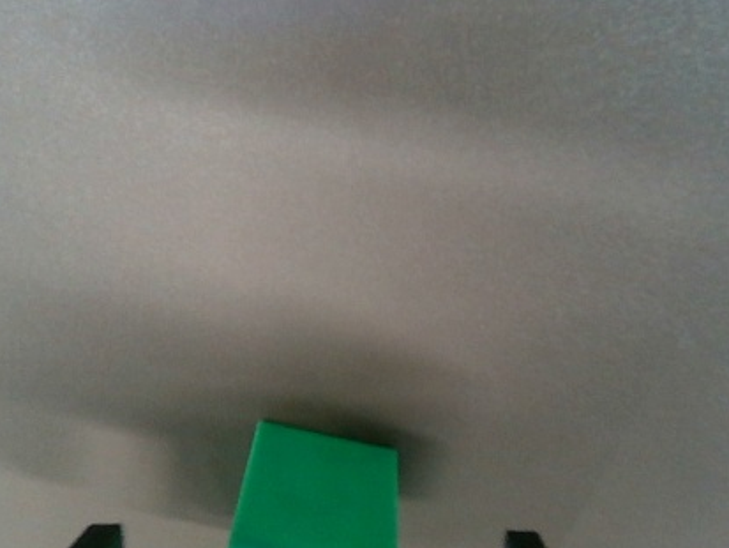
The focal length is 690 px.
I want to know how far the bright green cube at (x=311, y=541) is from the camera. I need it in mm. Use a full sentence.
The distance from the camera to the bright green cube at (x=311, y=541) is 130 mm.
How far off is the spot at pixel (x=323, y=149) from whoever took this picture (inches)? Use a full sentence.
Relative to the camera, the spot at pixel (x=323, y=149) sits at a depth of 4.8 in.
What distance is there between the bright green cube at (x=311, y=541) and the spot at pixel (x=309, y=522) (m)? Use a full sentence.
The bright green cube at (x=311, y=541) and the spot at pixel (x=309, y=522) are 0.005 m apart.
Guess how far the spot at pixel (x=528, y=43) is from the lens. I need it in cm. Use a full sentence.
From the viewpoint of this photo, the spot at pixel (x=528, y=43) is 11.3 cm away.
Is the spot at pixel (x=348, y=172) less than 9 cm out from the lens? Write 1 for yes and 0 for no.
0
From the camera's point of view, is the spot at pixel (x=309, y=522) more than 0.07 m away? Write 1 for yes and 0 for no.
1
